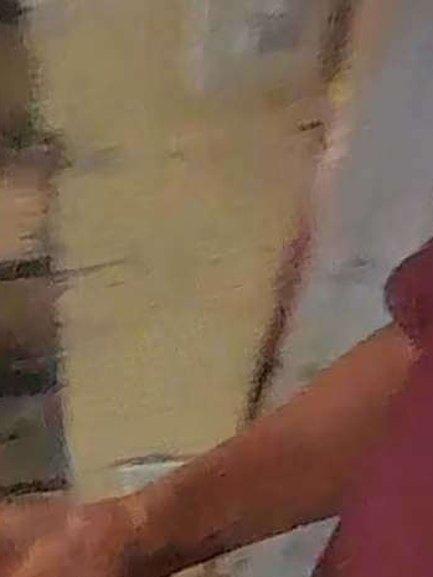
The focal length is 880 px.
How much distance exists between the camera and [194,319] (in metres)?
0.667

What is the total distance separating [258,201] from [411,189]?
0.092m

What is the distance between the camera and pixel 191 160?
525mm

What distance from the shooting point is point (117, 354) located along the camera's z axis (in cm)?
68.9

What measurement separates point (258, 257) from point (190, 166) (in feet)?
0.353

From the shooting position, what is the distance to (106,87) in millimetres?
459

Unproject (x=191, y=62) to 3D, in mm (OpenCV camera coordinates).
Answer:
(-14, -111, 459)

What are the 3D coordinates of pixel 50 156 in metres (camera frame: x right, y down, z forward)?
(-0.094, -0.073, 0.500)

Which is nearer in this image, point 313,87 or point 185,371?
point 313,87

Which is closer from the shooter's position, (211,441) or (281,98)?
(281,98)

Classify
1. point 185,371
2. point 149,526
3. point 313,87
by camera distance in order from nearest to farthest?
point 149,526 < point 313,87 < point 185,371

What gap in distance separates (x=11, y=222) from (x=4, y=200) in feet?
0.096

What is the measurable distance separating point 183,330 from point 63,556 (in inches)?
12.34

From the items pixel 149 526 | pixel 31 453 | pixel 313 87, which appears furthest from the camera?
pixel 31 453

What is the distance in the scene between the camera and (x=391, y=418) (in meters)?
0.432

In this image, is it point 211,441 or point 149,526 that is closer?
point 149,526

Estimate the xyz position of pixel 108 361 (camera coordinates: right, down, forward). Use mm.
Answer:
(-86, 58, 697)

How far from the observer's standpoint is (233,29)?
17.61 inches

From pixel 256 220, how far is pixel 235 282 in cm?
6.6

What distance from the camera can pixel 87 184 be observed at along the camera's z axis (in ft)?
1.716

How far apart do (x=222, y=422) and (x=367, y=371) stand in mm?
362

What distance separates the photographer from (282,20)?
450 millimetres

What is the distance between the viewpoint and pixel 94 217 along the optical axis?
55.1 cm
